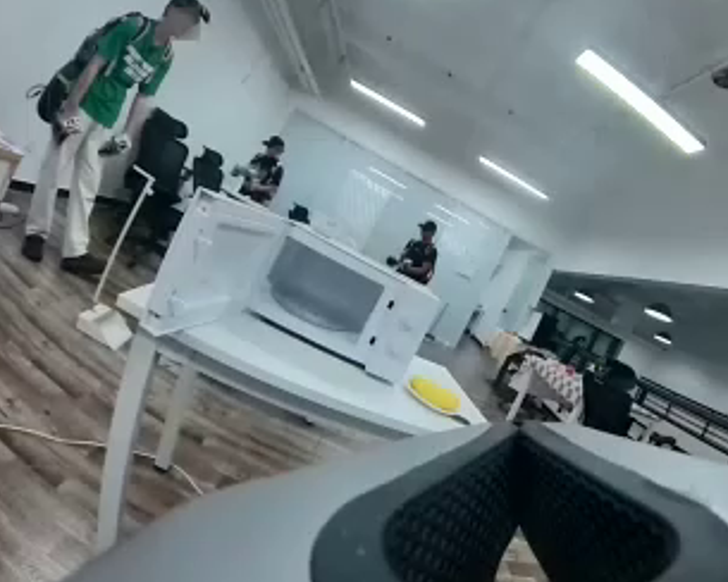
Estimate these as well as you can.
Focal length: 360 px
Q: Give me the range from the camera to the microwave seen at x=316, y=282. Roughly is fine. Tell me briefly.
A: Along the camera's viewing axis, the microwave seen at x=316, y=282 is 1.2 metres out.
